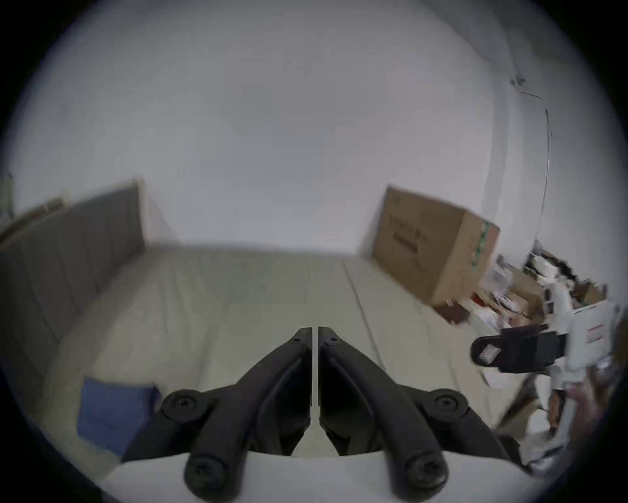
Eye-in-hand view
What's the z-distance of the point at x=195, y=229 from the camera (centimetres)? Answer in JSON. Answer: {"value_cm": 92.4}
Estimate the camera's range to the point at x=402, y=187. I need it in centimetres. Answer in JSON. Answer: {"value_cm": 117.1}
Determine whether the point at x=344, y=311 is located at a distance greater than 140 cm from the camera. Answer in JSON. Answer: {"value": false}
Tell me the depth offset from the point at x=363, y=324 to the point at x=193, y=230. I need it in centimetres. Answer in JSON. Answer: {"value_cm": 30.1}
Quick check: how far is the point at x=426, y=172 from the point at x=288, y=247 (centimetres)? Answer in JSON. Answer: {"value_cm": 116.1}
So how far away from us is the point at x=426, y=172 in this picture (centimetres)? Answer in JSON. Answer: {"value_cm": 116.6}
